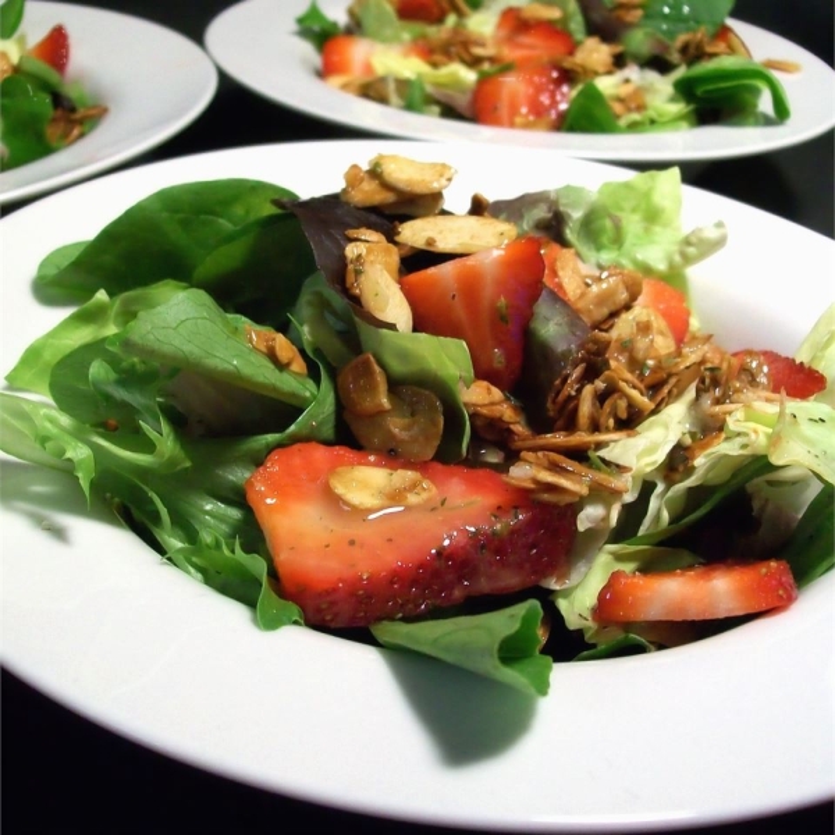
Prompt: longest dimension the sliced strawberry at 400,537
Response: 3.9 centimeters

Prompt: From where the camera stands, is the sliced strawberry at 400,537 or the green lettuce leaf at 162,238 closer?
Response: The sliced strawberry

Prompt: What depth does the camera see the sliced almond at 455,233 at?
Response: 21.7 centimeters

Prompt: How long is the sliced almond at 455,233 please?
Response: 1.7 centimeters

